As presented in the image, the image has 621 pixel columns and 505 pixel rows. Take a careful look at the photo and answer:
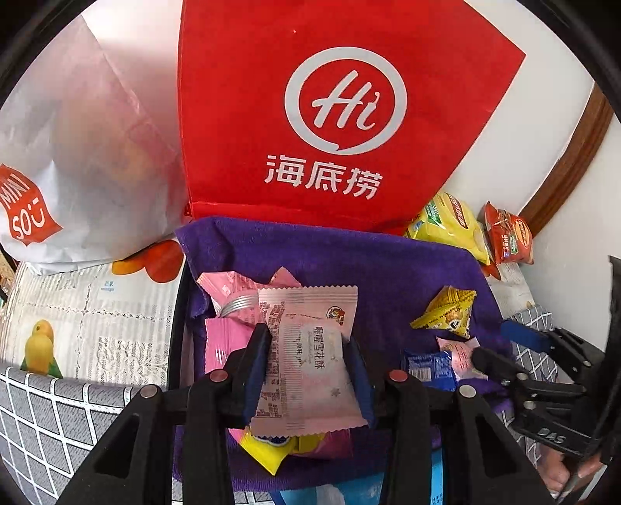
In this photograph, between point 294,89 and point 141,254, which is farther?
point 141,254

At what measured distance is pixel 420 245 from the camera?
0.250 metres

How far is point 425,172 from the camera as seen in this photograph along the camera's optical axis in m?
0.176

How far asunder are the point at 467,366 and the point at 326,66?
280 millimetres

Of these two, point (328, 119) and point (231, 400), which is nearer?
point (231, 400)

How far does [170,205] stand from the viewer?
199 mm

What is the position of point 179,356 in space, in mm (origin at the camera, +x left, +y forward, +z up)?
(88, 140, -60)

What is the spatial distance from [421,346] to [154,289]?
0.262 meters

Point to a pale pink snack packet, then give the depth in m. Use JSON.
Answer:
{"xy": [310, 361], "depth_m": 0.102}

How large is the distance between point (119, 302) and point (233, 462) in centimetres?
16.6

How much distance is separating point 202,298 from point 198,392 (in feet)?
0.378

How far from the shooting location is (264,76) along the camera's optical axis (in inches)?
4.26

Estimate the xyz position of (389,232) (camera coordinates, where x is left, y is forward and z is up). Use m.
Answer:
(-0.087, 0.241, 0.040)

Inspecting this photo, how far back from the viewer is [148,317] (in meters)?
0.172

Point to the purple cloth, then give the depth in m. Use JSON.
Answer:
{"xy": [369, 272], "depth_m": 0.245}

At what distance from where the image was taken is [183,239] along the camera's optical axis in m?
0.177

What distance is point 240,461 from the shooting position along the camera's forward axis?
0.114 m

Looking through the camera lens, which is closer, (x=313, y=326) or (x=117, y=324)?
(x=313, y=326)

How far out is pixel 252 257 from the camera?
0.219 meters
